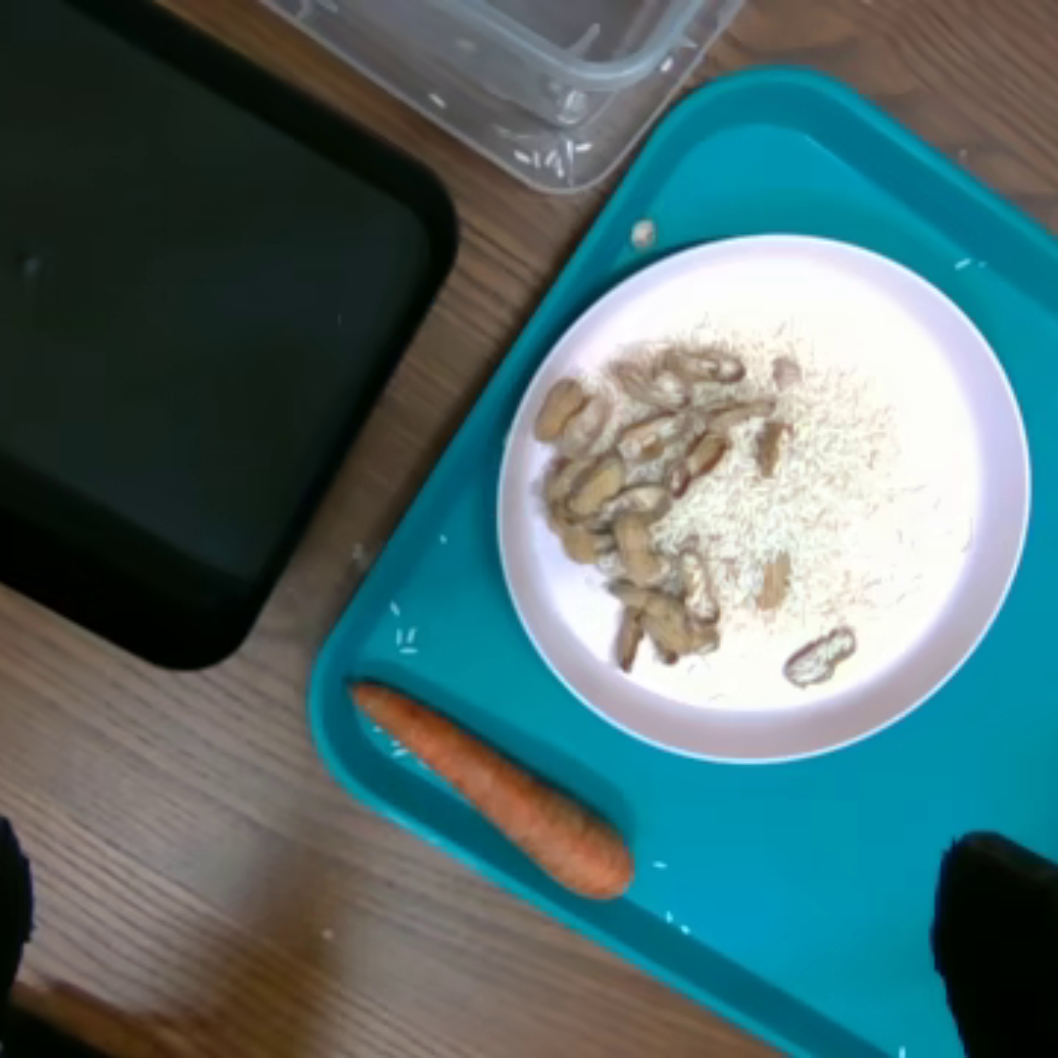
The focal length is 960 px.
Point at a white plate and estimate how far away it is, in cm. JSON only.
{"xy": [818, 283], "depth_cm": 33.2}
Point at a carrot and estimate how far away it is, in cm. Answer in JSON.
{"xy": [556, 833], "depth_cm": 35.0}
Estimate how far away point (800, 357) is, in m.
0.338
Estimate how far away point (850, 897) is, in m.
0.384
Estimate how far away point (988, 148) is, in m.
0.333
